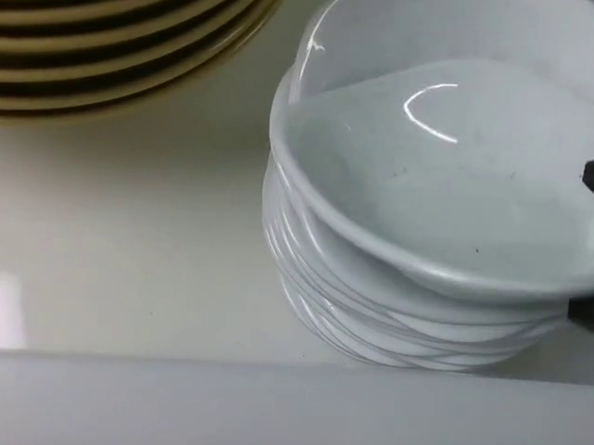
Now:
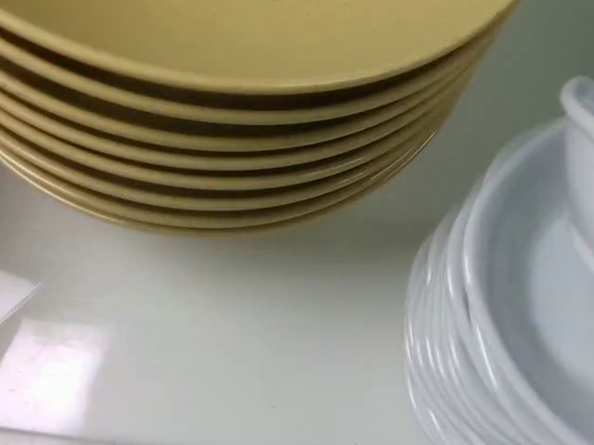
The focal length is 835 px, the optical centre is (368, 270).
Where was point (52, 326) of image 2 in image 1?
out of view
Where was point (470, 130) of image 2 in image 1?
hidden
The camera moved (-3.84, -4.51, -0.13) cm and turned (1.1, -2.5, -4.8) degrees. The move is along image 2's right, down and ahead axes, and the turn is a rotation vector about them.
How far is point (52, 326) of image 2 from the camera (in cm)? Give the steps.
Match in image 1: out of view, so can't triangulate
Depth ~ 38.0 cm
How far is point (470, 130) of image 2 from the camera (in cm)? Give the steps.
Match in image 1: hidden, so can't triangulate
Depth ~ 42.4 cm
